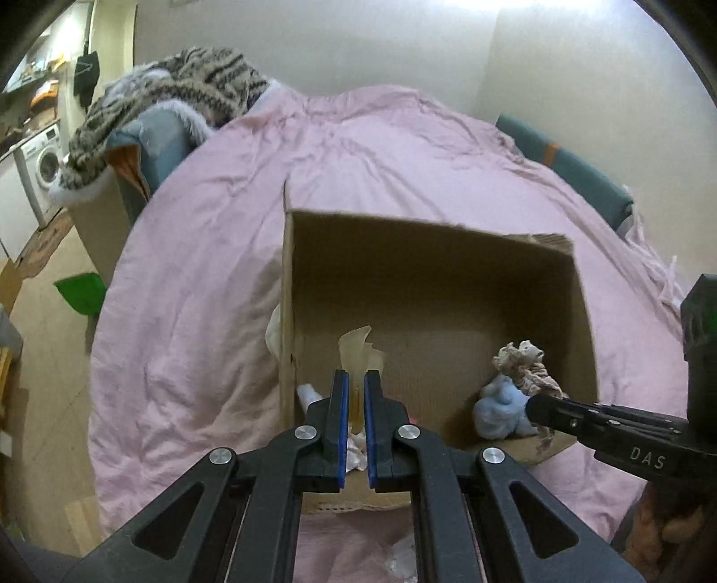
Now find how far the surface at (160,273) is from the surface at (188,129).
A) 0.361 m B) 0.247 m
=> A) 0.361 m
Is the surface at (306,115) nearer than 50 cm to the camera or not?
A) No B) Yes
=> A) No
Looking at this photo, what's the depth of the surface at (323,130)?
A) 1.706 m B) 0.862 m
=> B) 0.862 m
